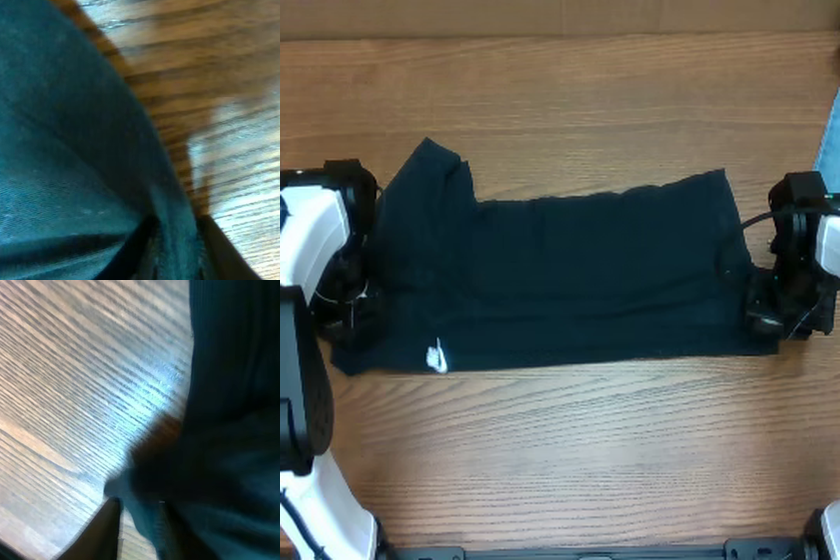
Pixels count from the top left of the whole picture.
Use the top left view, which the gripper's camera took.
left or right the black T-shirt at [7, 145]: Left
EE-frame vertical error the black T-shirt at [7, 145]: Up by 0.04 m
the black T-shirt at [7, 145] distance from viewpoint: 0.07 m
